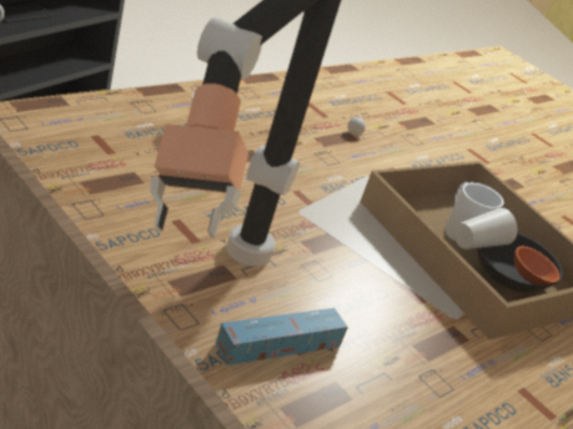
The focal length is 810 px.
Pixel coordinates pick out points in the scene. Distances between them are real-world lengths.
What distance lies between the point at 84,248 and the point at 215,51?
0.306 m

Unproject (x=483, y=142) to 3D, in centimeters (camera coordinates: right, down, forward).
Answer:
(48.8, -17.8, 200.7)

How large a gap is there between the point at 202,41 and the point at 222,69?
0.157 feet

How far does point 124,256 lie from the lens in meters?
1.293

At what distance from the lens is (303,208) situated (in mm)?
1543

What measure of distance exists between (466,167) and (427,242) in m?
0.318

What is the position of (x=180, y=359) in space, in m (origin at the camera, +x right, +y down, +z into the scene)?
(-0.123, 0.168, 0.940)

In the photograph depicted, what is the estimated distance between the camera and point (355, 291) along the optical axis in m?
1.377

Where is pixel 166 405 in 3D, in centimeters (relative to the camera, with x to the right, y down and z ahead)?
(-14.2, 22.7, 96.4)

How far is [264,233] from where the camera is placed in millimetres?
1340

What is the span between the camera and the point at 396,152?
1838 mm

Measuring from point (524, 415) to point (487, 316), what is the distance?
0.188 metres

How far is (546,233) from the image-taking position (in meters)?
1.603

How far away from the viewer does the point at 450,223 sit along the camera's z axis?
5.223 ft

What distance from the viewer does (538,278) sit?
144.2cm

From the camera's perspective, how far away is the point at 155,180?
0.984m
